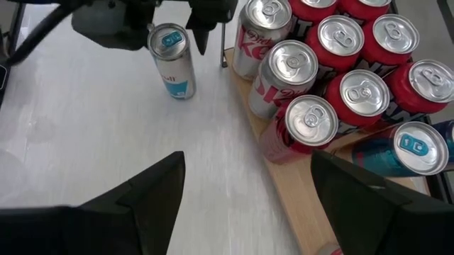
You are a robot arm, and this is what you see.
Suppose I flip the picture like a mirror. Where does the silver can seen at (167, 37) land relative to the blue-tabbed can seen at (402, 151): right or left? right
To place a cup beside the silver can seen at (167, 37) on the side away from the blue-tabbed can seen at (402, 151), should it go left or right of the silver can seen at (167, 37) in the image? left
